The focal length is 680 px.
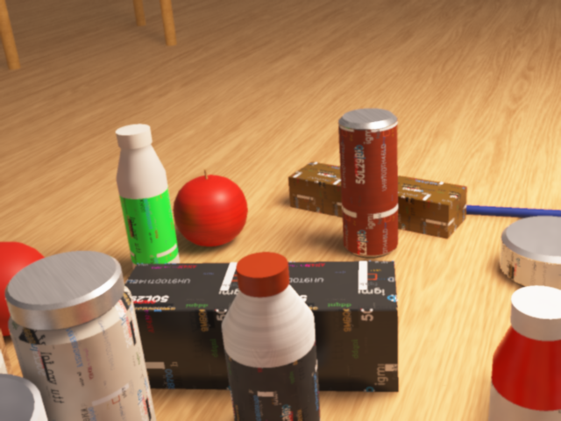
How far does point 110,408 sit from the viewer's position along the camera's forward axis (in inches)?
13.83

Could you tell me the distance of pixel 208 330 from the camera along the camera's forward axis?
47.0cm

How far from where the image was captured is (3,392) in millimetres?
343

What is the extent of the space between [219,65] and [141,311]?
1.068 metres

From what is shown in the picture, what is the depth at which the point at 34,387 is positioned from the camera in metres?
0.330

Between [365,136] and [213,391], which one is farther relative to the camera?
[365,136]

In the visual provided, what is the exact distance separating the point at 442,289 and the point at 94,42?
4.937ft

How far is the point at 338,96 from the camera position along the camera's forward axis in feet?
3.834

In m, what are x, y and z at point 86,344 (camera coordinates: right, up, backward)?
(-0.094, -0.065, -0.332)

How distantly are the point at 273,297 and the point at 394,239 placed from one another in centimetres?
28.6

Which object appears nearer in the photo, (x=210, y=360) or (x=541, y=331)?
(x=541, y=331)

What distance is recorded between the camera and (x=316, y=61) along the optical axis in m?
1.425

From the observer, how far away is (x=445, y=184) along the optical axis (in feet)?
2.294

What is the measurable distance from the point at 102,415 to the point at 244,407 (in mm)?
92

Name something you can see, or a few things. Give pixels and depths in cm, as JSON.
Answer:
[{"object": "bottle", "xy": [145, 198], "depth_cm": 60.9}, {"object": "can", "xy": [369, 181], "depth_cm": 61.2}, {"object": "jar", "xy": [79, 338], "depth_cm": 33.0}]

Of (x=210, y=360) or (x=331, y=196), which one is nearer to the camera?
(x=210, y=360)

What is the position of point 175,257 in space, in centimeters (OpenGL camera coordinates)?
(-10.0, -4.5, -65.0)

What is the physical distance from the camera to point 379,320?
1.478 feet
